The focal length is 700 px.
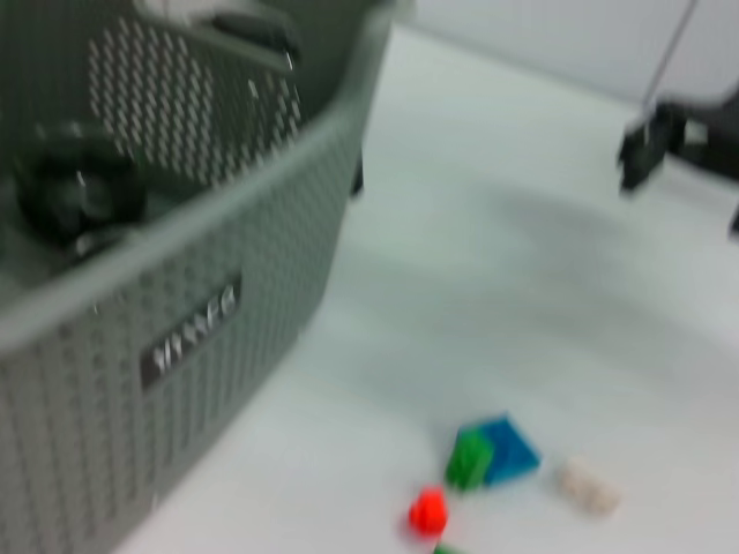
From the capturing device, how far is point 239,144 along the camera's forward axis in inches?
17.04

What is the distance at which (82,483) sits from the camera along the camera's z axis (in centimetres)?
23.4

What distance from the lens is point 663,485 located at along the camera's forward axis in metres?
0.373

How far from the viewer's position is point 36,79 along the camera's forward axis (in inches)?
17.03

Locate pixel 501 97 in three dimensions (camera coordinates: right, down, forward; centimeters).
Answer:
(15.2, -20.2, 77.1)

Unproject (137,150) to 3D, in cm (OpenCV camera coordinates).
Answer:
(-14.6, -8.6, 46.1)

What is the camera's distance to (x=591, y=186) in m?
0.638

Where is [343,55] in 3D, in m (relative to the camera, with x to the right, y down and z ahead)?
(-0.010, -0.117, 0.365)

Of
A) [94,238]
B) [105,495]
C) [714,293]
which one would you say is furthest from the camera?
[714,293]

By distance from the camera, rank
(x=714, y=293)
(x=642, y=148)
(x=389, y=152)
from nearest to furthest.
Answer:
1. (x=642, y=148)
2. (x=714, y=293)
3. (x=389, y=152)

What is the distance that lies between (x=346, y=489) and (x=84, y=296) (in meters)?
0.192

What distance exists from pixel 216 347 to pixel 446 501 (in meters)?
0.140

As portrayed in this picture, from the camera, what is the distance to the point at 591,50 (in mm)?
824

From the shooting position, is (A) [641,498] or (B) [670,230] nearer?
(A) [641,498]

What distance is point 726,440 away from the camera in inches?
16.09

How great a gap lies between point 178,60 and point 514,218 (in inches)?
11.25

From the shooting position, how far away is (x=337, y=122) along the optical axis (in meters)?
0.284

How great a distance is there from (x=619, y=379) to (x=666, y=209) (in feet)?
0.843

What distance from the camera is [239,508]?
317 mm

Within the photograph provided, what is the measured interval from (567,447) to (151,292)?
0.255 meters

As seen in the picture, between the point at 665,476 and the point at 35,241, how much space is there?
384mm

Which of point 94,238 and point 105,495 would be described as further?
point 94,238
